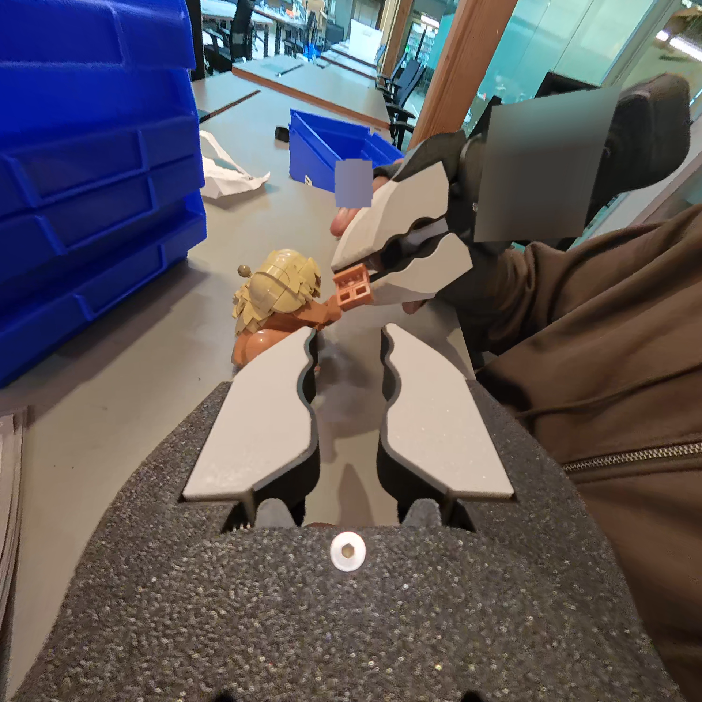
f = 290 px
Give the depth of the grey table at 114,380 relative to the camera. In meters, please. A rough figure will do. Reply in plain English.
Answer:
From where the picture was taken, the grey table at 114,380 is about 0.20m away.
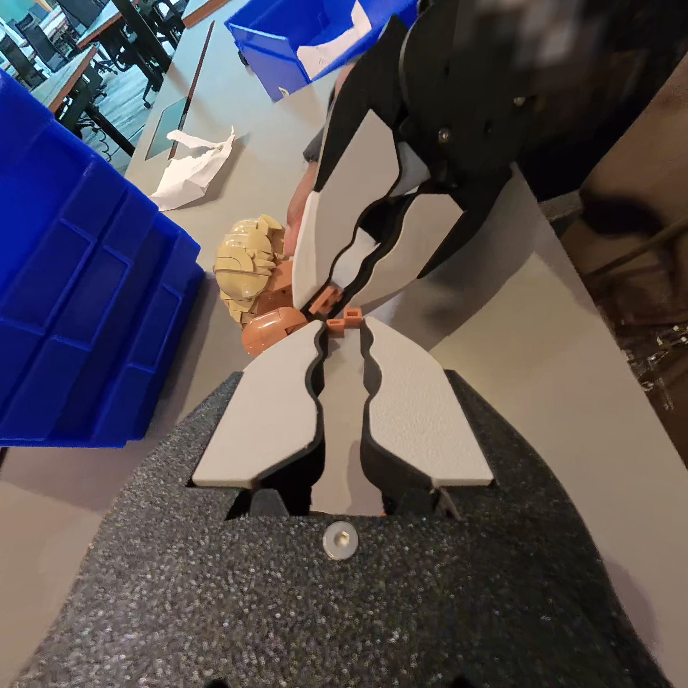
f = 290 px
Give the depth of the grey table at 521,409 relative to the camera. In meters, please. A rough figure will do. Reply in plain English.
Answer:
From where the picture was taken, the grey table at 521,409 is about 0.16m away.
